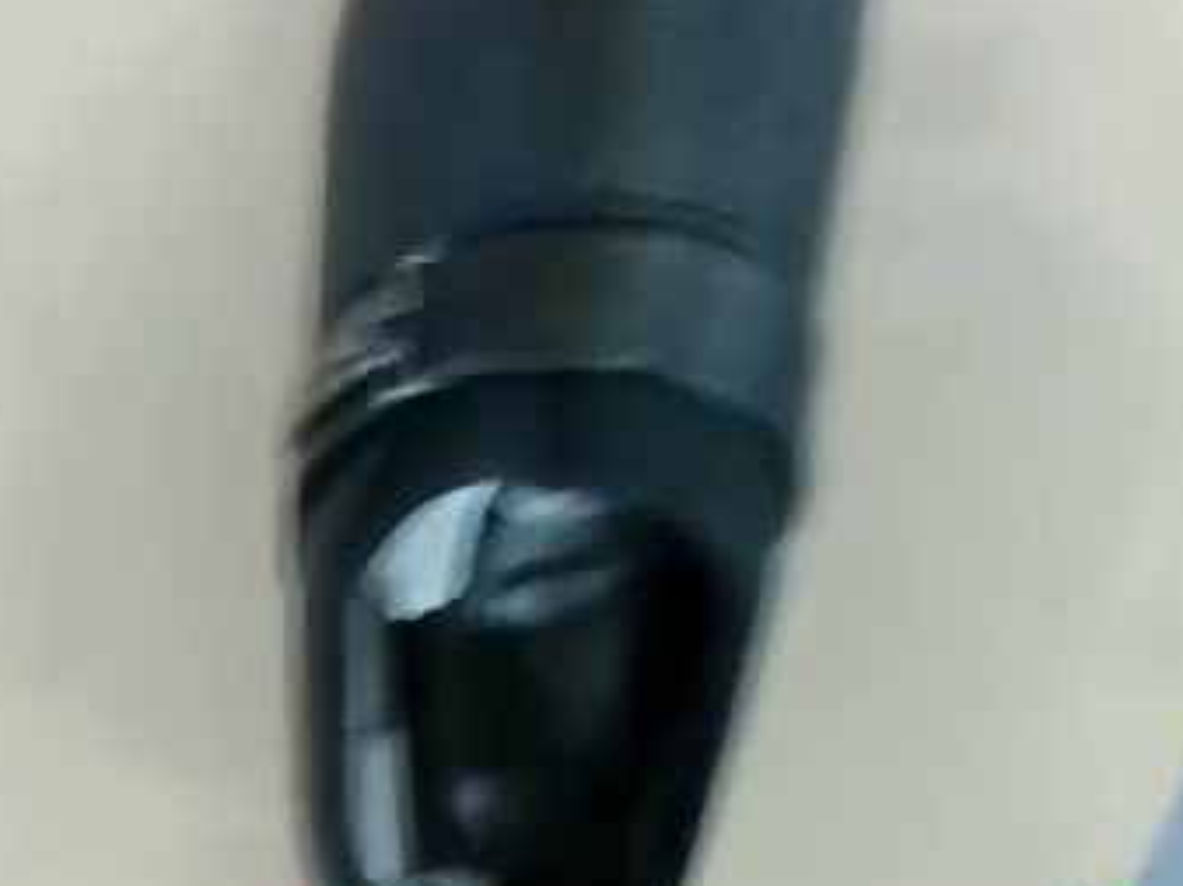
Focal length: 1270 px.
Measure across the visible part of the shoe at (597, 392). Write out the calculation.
True span ≈ 7.2 cm
Edges: (313, 354), (802, 421)
Span in pixels = sqrt((802 - 313)^2 + (421 - 354)^2) = 494 px
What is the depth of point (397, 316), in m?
0.17
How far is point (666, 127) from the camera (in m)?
0.17
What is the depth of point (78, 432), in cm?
23.8
